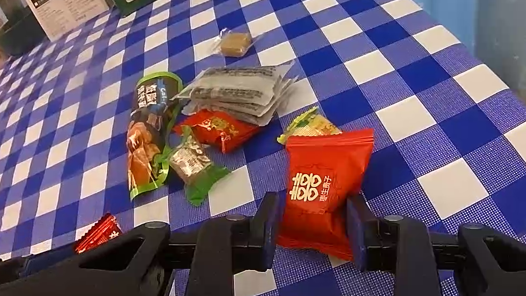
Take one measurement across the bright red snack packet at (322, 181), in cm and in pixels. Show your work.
Actual size ≈ 5.1 cm
Edges: (310, 247), (331, 135)
Apparent size = √((331 − 310)² + (247 − 135)²) = 114 px
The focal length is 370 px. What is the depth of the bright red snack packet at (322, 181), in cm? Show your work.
Distance from the camera = focal length × actual size ÷ apparent size = 370 × 5.1 ÷ 114 = 16.6 cm
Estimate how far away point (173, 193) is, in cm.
22.2
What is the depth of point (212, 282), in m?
0.07
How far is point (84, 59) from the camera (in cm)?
39.4
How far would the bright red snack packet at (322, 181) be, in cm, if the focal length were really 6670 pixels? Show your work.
Distance from the camera = focal length × actual size ÷ apparent size = 6670 × 5.1 ÷ 114 = 298.4 cm
